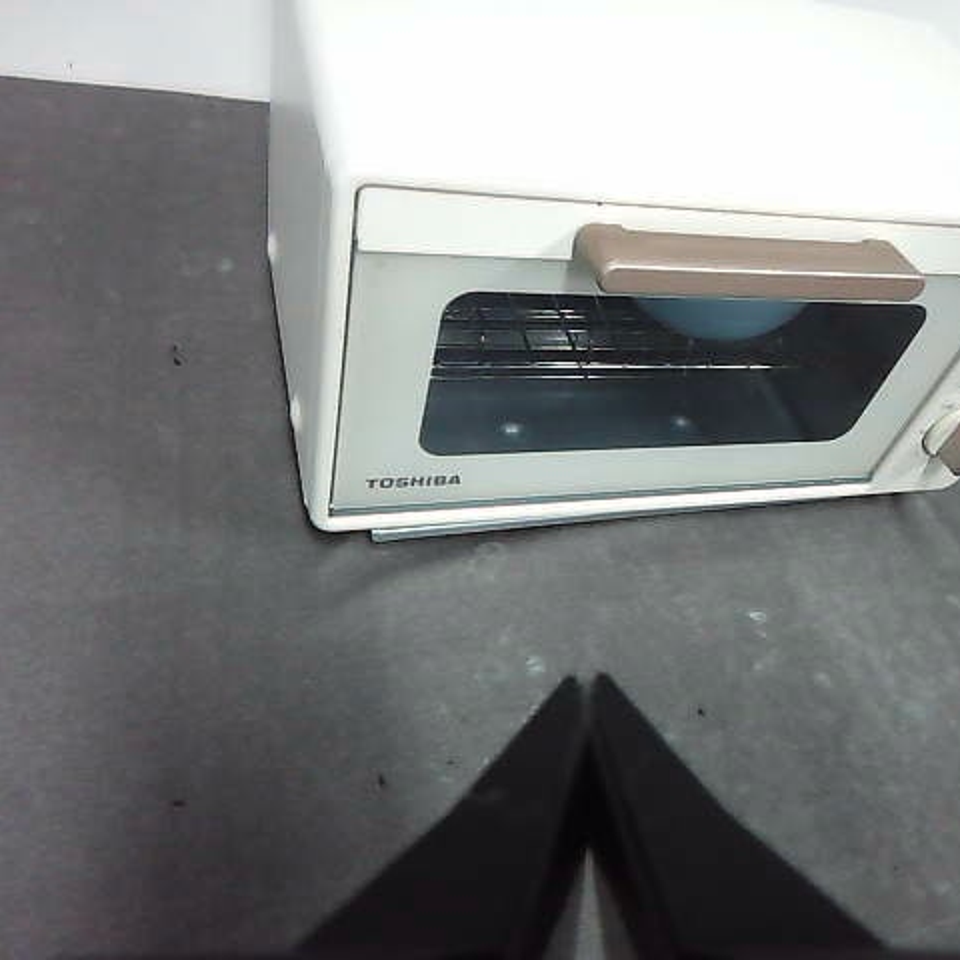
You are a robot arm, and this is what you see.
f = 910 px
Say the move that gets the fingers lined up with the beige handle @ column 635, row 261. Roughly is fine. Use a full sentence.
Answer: To face the beige handle head-on, the hand should translate 1 cm to the right and 3 cm up.
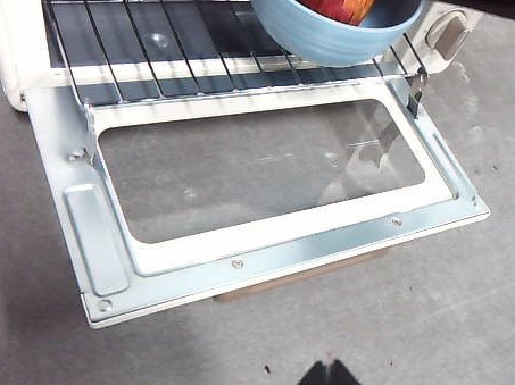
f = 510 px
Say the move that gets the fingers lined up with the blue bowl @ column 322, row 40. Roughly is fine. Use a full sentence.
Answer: To face the blue bowl head-on, the hand should translate 1 cm to the left and 8 cm up.
